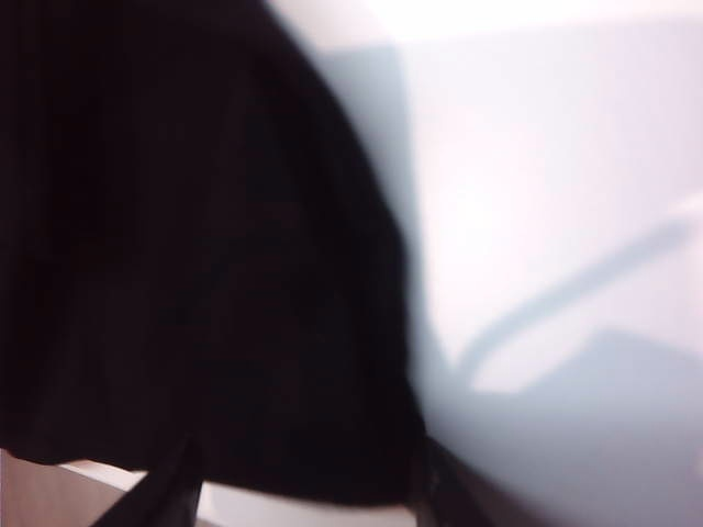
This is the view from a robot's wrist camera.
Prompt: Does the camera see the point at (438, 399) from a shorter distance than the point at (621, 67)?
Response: No.

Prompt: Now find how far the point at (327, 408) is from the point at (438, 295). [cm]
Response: Roughly 3.7 cm.

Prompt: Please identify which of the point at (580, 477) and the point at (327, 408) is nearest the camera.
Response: The point at (580, 477).

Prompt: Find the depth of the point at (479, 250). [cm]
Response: Roughly 9.6 cm.

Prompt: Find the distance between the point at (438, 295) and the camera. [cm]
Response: Roughly 10.2 cm.

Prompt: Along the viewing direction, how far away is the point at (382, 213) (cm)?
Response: Roughly 10.5 cm.

